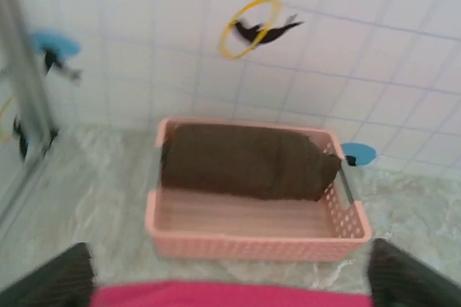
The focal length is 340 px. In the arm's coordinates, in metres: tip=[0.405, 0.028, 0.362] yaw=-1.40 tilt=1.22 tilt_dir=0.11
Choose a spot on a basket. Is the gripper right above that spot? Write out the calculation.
Basket: pixel (209, 246)
Spot straight below the gripper: below the picture
Gap right in the picture ~ 0.030 m
Gap up in the picture ~ 0.159 m
Picture right, in the arm's axes = (cos(yaw), sin(yaw)) = (cos(-1.40), sin(-1.40)) = (0.170, -0.985)
Picture up, in the arm's axes = (-sin(yaw), cos(yaw)) = (0.985, 0.170)
Move = gap right * picture right + gap up * picture up = 0.030 * (0.170, -0.985) + 0.159 * (0.985, 0.170) = (0.162, -0.003) m
Target = tip + move = (0.405, 0.028) + (0.162, -0.003) = (0.567, 0.025) m
Distance to move = sqrt(0.162**2 + (-0.003)**2) = 0.162 m
Lined up (within 0.02 m)? 0.162 >= 0.02, so no
